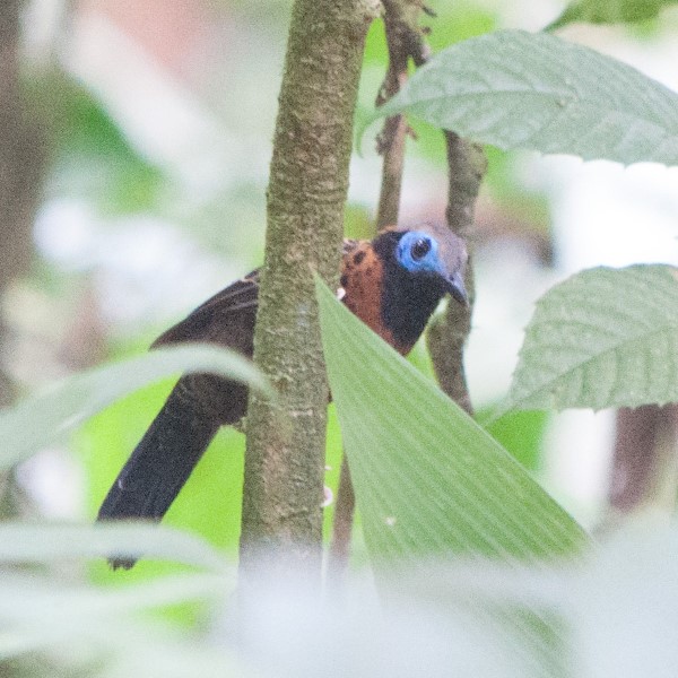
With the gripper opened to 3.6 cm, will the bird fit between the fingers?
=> no
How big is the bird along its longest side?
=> 18 cm
